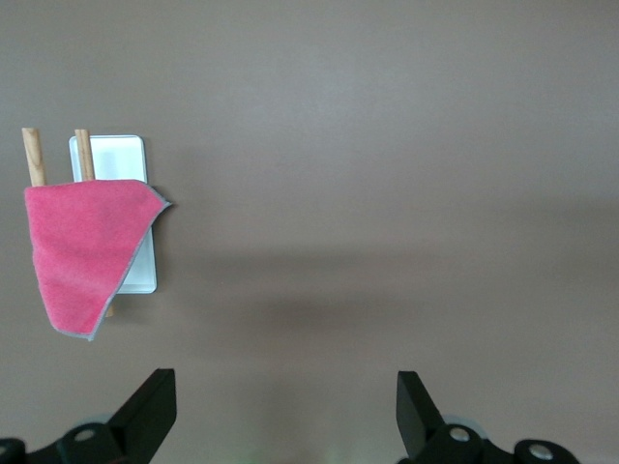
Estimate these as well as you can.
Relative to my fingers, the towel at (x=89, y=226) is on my left.
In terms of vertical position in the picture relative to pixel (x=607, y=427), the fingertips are further up.
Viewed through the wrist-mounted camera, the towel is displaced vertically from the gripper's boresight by 4.8 centimetres up.
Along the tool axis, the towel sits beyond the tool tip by 30.1 centimetres.
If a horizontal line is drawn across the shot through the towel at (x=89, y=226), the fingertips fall below it.
